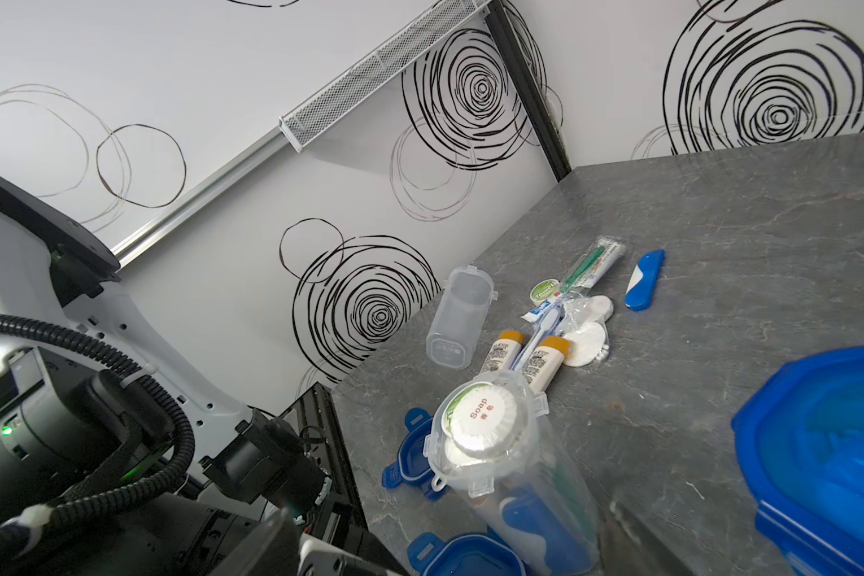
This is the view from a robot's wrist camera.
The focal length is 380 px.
### How much distance separates the camera from the bottle at pixel [549, 355] (inches)?
16.7

### What lateral correction lines the TCP up with the bottle at pixel [549, 355] (inches)?
right 4.3

